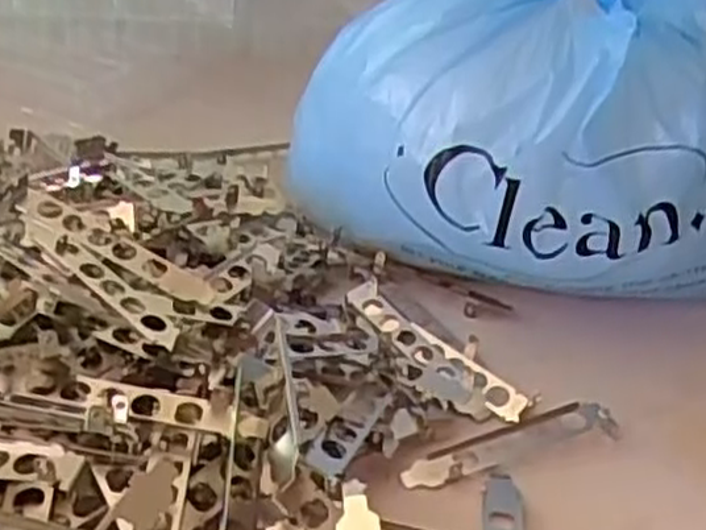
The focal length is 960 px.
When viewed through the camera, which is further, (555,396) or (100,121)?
(100,121)

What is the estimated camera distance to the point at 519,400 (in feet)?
1.697

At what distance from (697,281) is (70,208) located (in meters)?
0.372

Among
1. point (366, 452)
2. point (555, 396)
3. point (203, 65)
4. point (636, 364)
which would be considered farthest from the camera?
point (203, 65)

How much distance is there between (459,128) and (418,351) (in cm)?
12.9

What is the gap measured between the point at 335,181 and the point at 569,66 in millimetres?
176

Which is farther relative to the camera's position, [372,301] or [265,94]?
[265,94]

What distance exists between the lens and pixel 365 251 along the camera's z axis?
629 mm

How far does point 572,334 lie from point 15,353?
1.106 ft

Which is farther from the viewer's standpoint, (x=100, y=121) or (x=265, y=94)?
(x=265, y=94)

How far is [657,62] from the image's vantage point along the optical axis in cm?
48.8

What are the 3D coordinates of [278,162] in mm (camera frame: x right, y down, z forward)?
(-57, -79, 745)

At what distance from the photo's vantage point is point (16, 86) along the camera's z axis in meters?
0.789

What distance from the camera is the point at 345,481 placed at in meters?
0.434

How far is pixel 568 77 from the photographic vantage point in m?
0.497

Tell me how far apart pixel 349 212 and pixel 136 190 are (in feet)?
0.455

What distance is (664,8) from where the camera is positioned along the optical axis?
537 mm

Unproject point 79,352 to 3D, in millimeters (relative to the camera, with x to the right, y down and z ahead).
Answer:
(-131, 42, 465)

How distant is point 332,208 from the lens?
0.638 m

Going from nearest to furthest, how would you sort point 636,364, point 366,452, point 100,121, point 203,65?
point 366,452
point 636,364
point 100,121
point 203,65

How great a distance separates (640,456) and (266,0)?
57.1 cm

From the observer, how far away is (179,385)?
462 mm

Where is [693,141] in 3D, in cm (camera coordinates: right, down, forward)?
(18.2, -6.6, 51.3)
